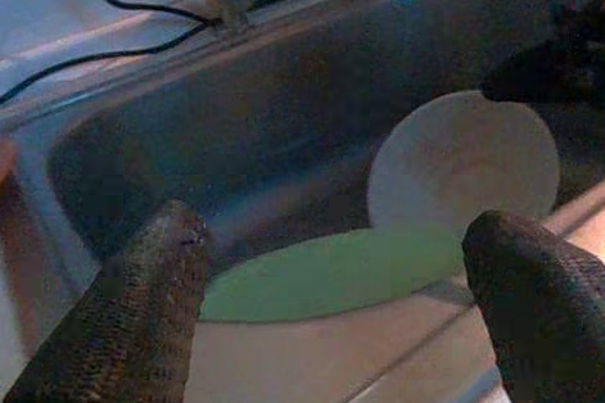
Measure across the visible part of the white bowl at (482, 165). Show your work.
True span ≈ 12.4 cm
Edges: (378, 153), (559, 174)
Apparent span = √((559 - 378)² + (174 - 153)²) = 182 px
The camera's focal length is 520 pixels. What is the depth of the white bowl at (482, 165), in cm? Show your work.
Depth = focal length · true span / apparent span = 520 · 12.4 / 182 = 35.4 cm
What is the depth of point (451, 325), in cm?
15.3
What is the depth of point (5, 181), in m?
0.315
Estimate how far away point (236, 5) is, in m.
0.488
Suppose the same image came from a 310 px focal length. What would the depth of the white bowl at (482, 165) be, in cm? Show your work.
Depth = focal length · true span / apparent span = 310 · 12.4 / 182 = 21.1 cm
